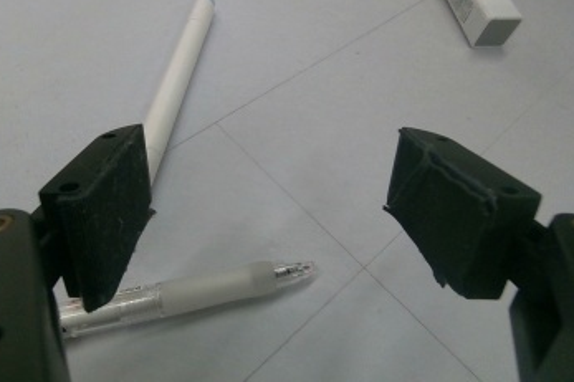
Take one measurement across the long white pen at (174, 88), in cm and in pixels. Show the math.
Real size ≈ 1.3 cm
Endpoints: (160, 83), (185, 93)
Apparent size = √((185 − 160)² + (93 − 83)²) = 27 px
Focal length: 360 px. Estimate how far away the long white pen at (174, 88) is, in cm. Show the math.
Distance from the camera = focal length × real size / apparent size = 360 × 1.3 / 27 = 17.3 cm
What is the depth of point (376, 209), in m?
0.148
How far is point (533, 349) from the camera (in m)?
0.062
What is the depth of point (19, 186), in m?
0.151
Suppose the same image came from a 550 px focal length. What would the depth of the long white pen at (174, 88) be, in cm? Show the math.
Distance from the camera = focal length × real size / apparent size = 550 × 1.3 / 27 = 26.5 cm
